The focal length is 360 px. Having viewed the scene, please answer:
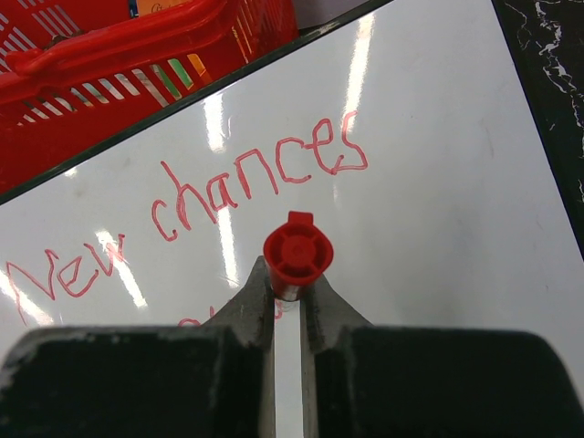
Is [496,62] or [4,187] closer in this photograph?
[496,62]

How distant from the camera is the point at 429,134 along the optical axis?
202mm

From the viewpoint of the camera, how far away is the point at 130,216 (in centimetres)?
21.7

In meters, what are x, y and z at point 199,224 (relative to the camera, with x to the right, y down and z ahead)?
(-0.058, 0.001, 0.216)

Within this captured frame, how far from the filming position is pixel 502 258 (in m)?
0.207

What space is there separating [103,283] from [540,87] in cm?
45.9

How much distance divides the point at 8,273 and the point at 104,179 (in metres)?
0.091

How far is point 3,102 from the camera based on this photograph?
27.1cm

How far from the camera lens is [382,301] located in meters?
0.220

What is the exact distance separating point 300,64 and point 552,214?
16.7 cm

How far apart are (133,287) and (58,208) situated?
0.219ft

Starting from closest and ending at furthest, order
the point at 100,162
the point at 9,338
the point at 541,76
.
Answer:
the point at 100,162 < the point at 9,338 < the point at 541,76

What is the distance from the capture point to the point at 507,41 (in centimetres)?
19.3

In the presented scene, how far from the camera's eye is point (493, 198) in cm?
20.5

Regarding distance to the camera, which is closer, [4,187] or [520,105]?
[520,105]

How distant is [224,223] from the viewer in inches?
8.49

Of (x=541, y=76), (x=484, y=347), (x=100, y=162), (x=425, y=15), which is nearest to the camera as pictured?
(x=484, y=347)

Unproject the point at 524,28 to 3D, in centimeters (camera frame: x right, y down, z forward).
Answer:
(27.7, -23.6, 42.9)

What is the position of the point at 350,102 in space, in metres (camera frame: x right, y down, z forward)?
(0.031, -0.068, 0.202)

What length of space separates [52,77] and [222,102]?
136 mm

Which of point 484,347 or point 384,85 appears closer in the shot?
point 484,347

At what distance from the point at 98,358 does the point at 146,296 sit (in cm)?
20.8

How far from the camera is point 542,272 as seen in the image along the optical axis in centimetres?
20.4
